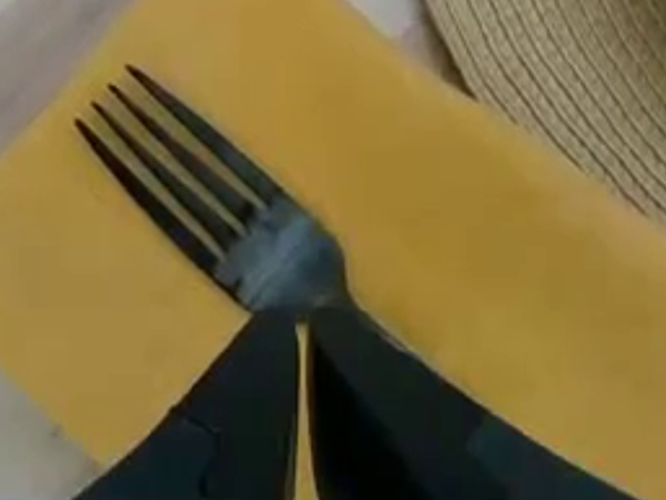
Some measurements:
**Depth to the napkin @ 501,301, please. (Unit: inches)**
~7.7 inches.

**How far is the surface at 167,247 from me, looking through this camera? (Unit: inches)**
~7.2 inches.

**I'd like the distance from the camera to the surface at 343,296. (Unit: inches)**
~7.4 inches.

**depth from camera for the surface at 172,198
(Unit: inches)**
~7.2 inches.

